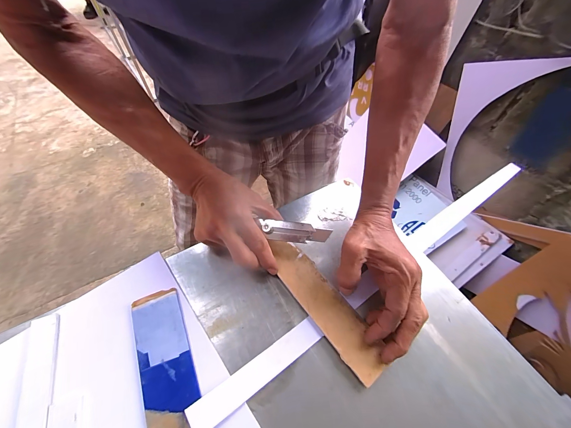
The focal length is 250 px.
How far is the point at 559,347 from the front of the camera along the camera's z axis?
0.779m

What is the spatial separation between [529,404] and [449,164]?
2.780ft

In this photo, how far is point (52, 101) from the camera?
5.978 ft

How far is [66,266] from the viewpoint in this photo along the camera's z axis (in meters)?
1.088

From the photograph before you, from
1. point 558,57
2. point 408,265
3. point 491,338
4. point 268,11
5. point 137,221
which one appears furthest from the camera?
point 137,221

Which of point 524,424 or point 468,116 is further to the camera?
point 468,116

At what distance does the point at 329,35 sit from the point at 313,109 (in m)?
0.113

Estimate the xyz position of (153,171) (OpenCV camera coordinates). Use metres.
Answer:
(-0.752, -0.240, 1.404)

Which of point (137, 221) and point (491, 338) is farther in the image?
point (137, 221)

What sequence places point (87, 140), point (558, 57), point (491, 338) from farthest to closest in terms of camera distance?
point (87, 140)
point (558, 57)
point (491, 338)

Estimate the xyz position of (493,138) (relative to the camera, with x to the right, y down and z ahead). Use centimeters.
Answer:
(66.9, -24.3, 79.2)

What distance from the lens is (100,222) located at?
4.025 feet

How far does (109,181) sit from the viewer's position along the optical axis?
136.1 cm

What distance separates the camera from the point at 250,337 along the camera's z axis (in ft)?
0.915

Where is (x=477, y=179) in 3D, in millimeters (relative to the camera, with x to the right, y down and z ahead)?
(677, -120, 869)

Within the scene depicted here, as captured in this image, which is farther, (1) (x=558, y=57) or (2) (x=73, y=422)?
(1) (x=558, y=57)

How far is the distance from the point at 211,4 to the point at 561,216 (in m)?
1.010

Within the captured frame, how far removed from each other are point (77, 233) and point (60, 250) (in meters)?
0.102

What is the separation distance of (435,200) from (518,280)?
36.8 cm

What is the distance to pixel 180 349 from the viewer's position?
266 millimetres

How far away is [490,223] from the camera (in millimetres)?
880

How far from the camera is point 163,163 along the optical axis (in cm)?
31.1

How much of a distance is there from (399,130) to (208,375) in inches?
13.37
